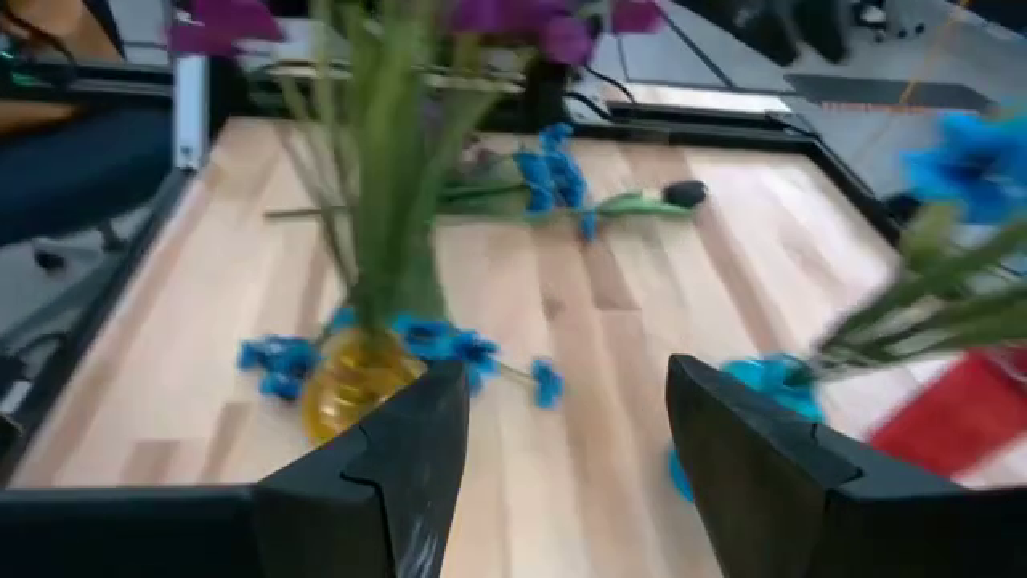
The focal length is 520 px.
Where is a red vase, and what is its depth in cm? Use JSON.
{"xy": [960, 419], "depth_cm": 31.0}
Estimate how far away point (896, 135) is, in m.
2.98
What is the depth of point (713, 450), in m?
0.09
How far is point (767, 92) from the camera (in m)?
3.15
